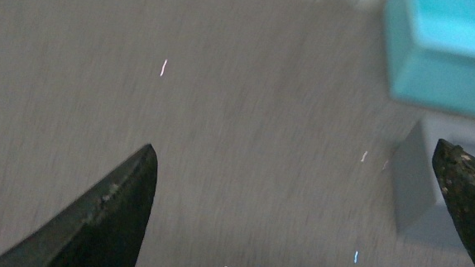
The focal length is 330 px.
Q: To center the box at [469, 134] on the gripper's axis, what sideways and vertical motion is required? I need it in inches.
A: 7.4 to the right; 4.8 down
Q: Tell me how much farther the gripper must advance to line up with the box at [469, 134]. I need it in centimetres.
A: 16.7
